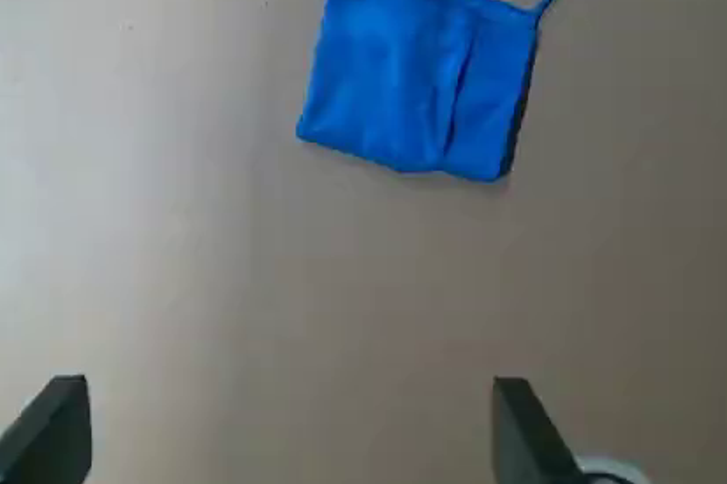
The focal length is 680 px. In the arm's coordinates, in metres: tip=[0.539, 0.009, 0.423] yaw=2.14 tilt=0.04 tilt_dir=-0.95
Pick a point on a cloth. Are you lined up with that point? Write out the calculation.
Cloth: at (423, 62)
Where the gripper would land: (345, 153)
Offset right in the picture ~ 0.063 m
Offset up in the picture ~ 0.074 m
Picture right, in the arm's axes = (cos(yaw), sin(yaw)) = (cos(2.14), sin(2.14)) = (-0.539, 0.842)
Picture up, in the arm's axes = (-sin(yaw), cos(yaw)) = (-0.842, -0.539)
Move = offset right * picture right + offset up * picture up = 0.063 * (-0.539, 0.842) + 0.074 * (-0.842, -0.539) = (-0.096, 0.013) m
Target = tip + move = (0.539, 0.009) + (-0.096, 0.013) = (0.443, 0.022) m
Length of the move = sqrt((-0.096)**2 + 0.013**2) = 0.097 m
Lined up (within 0.02 m)? 0.097 >= 0.02, so no
